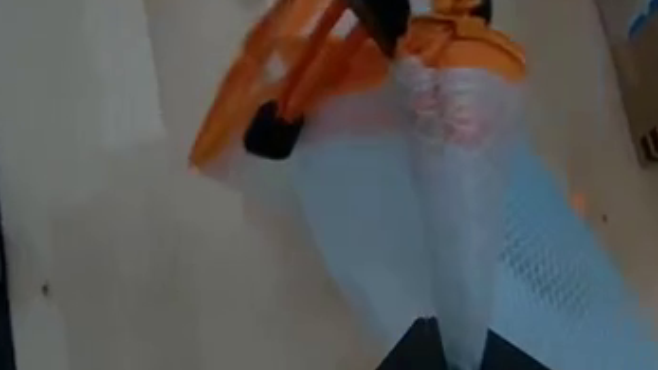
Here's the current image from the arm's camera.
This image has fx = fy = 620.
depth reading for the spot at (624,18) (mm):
385
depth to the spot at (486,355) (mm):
82
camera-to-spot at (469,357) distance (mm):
83
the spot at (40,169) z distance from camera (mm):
433
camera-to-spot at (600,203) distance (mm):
389
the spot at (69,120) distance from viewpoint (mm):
440
